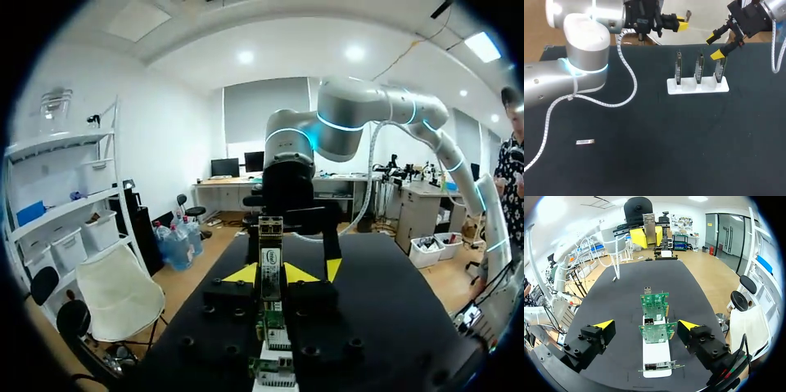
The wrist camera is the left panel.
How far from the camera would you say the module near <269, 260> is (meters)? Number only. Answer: 0.107
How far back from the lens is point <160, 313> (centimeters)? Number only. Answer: 63.4
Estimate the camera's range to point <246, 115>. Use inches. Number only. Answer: 116.5
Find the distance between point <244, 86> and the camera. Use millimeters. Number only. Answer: 2807
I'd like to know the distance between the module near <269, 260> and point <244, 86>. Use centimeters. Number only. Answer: 354.1
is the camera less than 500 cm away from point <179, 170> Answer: Yep.
